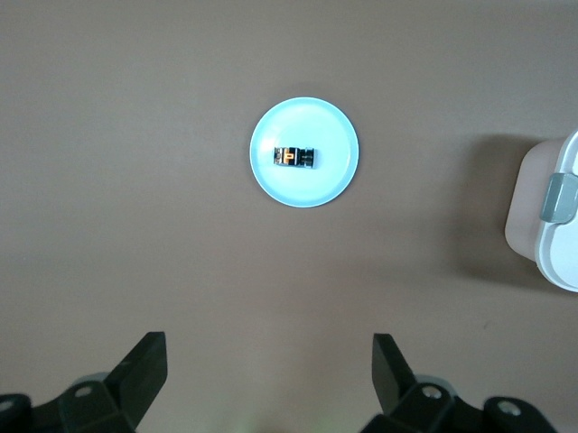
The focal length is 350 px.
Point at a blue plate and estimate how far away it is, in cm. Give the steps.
Location: (300, 122)
Opposite edges: (303, 97), (303, 207)
Size in the image = 207 - 97 = 110 px
Actual size ≈ 18.5 cm
Depth = focal length × actual size / size in the image = 350 × 18.5 / 110 = 58.9 cm
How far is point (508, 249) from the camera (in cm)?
61.5
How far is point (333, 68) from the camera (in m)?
0.59
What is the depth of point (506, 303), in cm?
62.9
